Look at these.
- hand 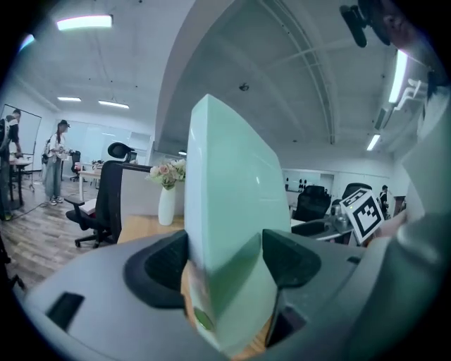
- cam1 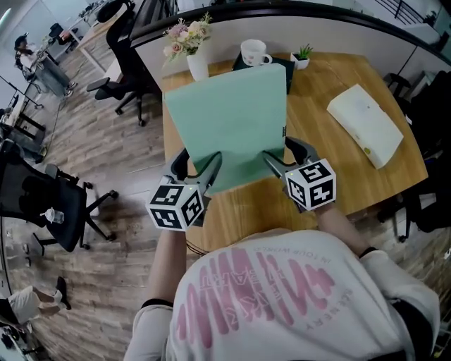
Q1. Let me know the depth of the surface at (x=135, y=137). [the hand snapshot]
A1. 346.0 centimeters

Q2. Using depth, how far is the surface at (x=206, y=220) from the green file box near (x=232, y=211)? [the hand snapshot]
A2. 2.4 centimeters

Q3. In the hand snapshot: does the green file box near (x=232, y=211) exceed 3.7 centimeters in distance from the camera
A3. yes

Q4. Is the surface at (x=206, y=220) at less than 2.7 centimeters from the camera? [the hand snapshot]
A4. no

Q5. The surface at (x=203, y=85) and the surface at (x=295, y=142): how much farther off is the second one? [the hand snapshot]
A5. 192.0 centimeters

